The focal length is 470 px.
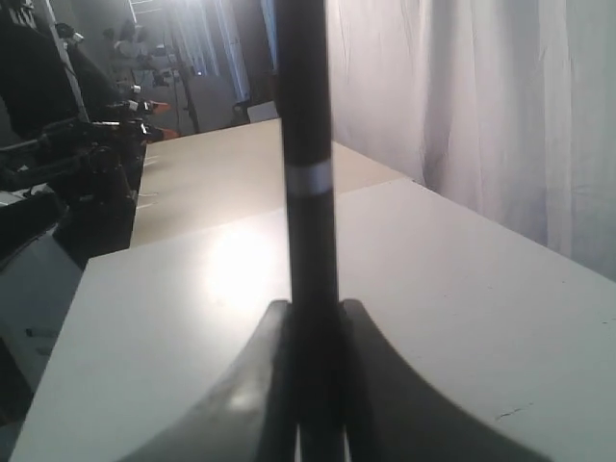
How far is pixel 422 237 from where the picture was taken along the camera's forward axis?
89.4 cm

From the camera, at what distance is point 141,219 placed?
1361 millimetres

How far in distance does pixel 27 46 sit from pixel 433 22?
52.00 inches

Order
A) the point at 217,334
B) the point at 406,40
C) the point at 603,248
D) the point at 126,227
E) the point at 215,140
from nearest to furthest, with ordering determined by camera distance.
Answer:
the point at 217,334
the point at 603,248
the point at 406,40
the point at 126,227
the point at 215,140

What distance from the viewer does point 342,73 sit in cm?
195.4

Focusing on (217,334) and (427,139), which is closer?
(217,334)

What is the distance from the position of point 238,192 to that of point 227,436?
1419mm

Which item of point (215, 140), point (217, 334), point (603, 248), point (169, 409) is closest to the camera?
point (169, 409)

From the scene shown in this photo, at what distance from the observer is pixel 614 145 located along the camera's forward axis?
73.7cm

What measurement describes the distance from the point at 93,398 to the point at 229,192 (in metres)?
0.931

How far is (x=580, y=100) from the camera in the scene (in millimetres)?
780

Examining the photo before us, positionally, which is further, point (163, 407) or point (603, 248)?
point (603, 248)

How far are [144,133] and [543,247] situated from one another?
1.205m

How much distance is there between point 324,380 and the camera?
100 millimetres

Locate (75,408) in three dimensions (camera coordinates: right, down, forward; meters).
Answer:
(-0.285, 0.244, 0.590)

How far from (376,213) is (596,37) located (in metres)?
0.510

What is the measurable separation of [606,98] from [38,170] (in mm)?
1393

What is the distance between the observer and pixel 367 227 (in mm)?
983

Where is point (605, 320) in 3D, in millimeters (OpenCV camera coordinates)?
(362, 134, 581)

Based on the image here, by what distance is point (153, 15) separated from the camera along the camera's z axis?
12.984 feet

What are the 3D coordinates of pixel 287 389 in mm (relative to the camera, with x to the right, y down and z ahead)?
(-4, 35, 94)

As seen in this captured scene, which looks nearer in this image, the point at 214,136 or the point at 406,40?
the point at 406,40

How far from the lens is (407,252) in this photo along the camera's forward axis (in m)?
0.843
